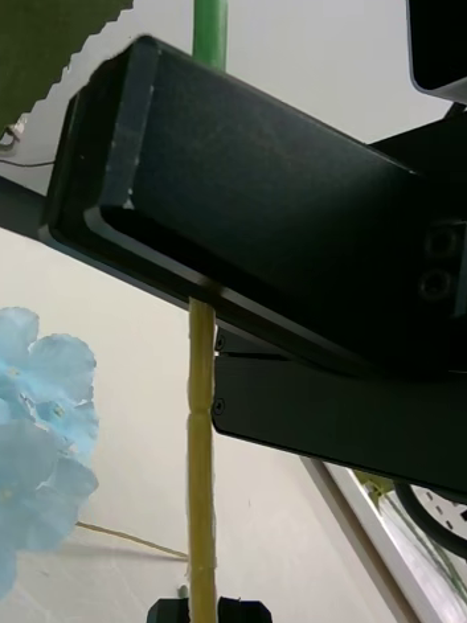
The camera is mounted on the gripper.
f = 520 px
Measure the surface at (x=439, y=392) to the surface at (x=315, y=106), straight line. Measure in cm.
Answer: That's roughly 260.8 centimeters.
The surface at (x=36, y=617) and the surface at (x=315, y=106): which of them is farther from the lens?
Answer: The farther one is the surface at (x=315, y=106).
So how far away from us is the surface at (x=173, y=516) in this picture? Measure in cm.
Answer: 40.8 centimeters from the camera.
